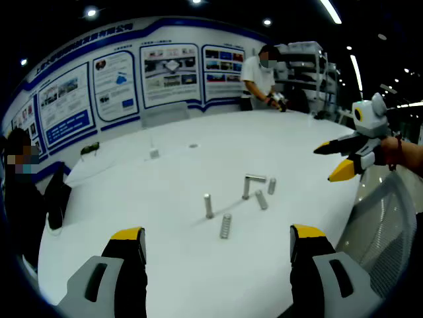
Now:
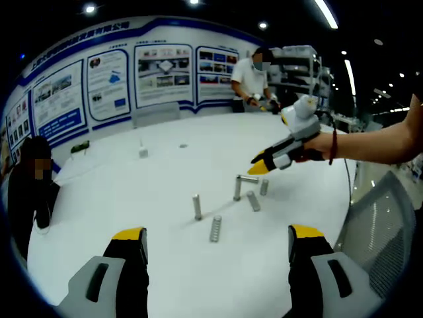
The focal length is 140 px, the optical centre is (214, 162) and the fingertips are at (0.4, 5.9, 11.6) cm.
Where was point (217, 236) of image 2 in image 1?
[227, 233]
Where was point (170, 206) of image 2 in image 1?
[181, 205]
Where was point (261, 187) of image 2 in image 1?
[269, 186]
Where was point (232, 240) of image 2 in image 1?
[241, 238]
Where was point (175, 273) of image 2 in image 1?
[185, 269]
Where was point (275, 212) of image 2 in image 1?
[282, 210]
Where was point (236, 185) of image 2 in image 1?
[245, 185]
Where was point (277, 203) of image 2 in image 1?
[284, 201]
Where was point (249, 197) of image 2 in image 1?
[257, 195]
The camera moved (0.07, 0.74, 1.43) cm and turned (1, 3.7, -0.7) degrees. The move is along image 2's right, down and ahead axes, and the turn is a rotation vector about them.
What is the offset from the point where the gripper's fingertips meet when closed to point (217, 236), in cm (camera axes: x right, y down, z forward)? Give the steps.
In image 1: (227, 233)
Lens distortion: small
Corrected for the turn = (227, 233) rotated by (-1, -3.7, 0.7) degrees = (217, 236)
Shift in x = 217 − 217 = 0 px, too small to triangulate
Depth by eye ≈ 21.8 cm
Right of the camera ≈ 0.5 cm
Down from the camera ≈ 12.7 cm
Offset = (right, down, depth) − fingertips = (0.5, 12.7, 21.8) − (0.4, 5.9, 11.6) = (0.1, 6.8, 10.2) cm
Would closing now pinch that exact spot? no
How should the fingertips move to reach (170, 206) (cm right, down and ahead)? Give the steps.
In image 1: (181, 205)
Lens distortion: small
Corrected for the turn = (181, 205) rotated by (-1, -3.7, 0.7) degrees = (171, 208)
Shift in y = 208 − 206 = 2 px, too small to triangulate
Depth by eye ≈ 28.3 cm
Right of the camera ≈ -9.7 cm
Down from the camera ≈ 9.5 cm
Offset = (right, down, depth) − fingertips = (-9.7, 9.5, 28.3) − (0.4, 5.9, 11.6) = (-10.1, 3.6, 16.7) cm
Would closing now pinch that exact spot? no
